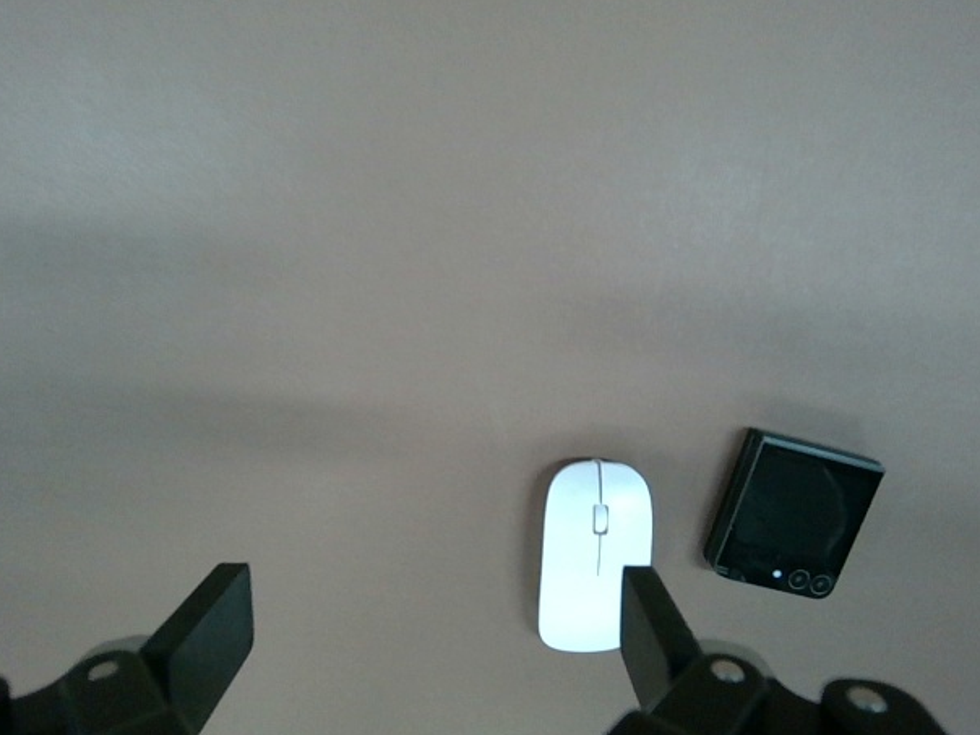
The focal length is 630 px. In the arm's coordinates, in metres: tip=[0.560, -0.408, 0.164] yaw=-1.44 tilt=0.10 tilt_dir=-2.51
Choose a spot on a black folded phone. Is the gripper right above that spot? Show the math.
Black folded phone: at (794, 516)
Going straight down, the gripper lands at: (441, 425)
Gap right in the picture ≈ 0.191 m
Gap up in the picture ≈ -0.055 m
Picture right, in the arm's axes = (cos(yaw), sin(yaw)) = (cos(-1.44), sin(-1.44)) = (0.130, -0.991)
Picture up, in the arm's axes = (-sin(yaw), cos(yaw)) = (0.991, 0.130)
Move = gap right · picture right + gap up · picture up = 0.191 · (0.130, -0.991) + (-0.055) · (0.991, 0.130) = (-0.030, -0.196) m
New position = tip + move = (0.560, -0.408) + (-0.030, -0.196) = (0.530, -0.604) m
Distance to move = √((-0.030)² + (-0.196)²) = 0.198 m
Lined up (within 0.02 m)? 0.198 ≥ 0.02, so no
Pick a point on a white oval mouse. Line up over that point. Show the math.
White oval mouse: at (596, 555)
Going straight down, the gripper lands at: (441, 425)
Gap right in the picture ≈ 0.078 m
Gap up in the picture ≈ -0.066 m
Picture right, in the arm's axes = (cos(yaw), sin(yaw)) = (cos(-1.44), sin(-1.44)) = (0.130, -0.991)
Picture up, in the arm's axes = (-sin(yaw), cos(yaw)) = (0.991, 0.130)
Move = gap right · picture right + gap up · picture up = 0.078 · (0.130, -0.991) + (-0.066) · (0.991, 0.130) = (-0.055, -0.086) m
New position = tip + move = (0.560, -0.408) + (-0.055, -0.086) = (0.505, -0.494) m
Distance to move = √((-0.055)² + (-0.086)²) = 0.102 m
Lined up already (within 0.02 m)? 0.102 ≥ 0.02, so no
